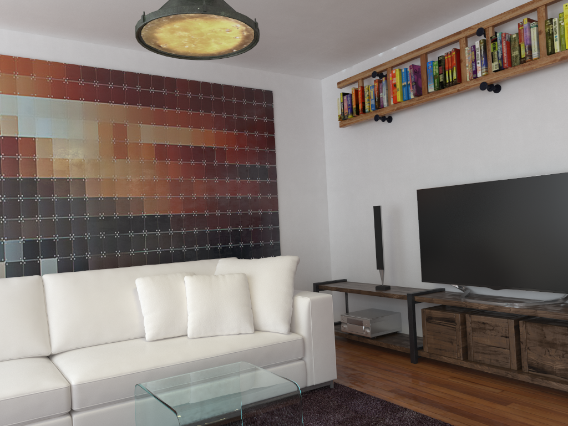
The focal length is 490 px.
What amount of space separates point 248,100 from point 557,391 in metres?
3.24

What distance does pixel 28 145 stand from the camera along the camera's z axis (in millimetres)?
3457

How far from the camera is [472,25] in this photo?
11.6 feet

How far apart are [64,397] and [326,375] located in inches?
59.0

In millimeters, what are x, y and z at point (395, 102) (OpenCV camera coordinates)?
(887, -882, 3922)

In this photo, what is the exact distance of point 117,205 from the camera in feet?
12.4

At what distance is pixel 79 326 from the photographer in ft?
9.06

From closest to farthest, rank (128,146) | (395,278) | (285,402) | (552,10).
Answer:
(285,402) < (552,10) < (128,146) < (395,278)

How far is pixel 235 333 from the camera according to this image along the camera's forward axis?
2911 mm

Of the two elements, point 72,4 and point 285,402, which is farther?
point 72,4

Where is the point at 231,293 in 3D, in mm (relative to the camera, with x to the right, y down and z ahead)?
(-317, 485, 2977)

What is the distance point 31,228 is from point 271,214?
6.53 ft

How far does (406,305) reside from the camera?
4113mm

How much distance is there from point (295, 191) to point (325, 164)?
0.48 metres

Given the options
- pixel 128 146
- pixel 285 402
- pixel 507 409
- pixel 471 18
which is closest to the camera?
pixel 285 402

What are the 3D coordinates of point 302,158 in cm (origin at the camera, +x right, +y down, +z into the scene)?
(18, -53, 479)

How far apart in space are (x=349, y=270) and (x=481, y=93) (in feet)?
6.59

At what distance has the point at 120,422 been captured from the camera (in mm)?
2327

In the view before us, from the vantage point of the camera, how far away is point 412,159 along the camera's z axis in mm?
4018

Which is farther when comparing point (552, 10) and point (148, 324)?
point (552, 10)

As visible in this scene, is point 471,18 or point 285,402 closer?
point 285,402

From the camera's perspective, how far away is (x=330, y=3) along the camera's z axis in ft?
10.7

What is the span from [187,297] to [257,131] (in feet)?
6.64
